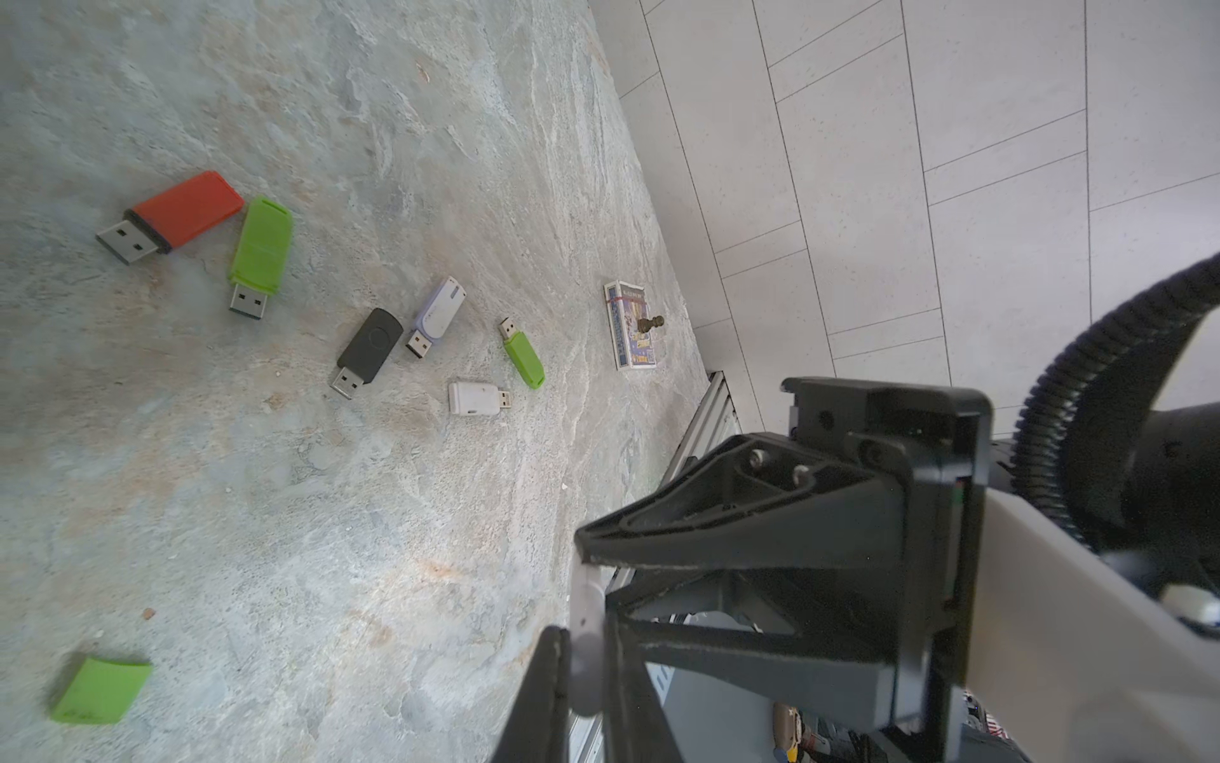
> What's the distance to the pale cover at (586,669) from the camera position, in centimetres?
8.2 centimetres
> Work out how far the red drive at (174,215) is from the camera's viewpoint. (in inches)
6.8 inches
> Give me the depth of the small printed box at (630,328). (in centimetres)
44.6 centimetres
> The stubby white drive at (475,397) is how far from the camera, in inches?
11.2 inches
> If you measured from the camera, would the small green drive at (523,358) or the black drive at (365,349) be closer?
The black drive
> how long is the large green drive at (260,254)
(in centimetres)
5.3 centimetres
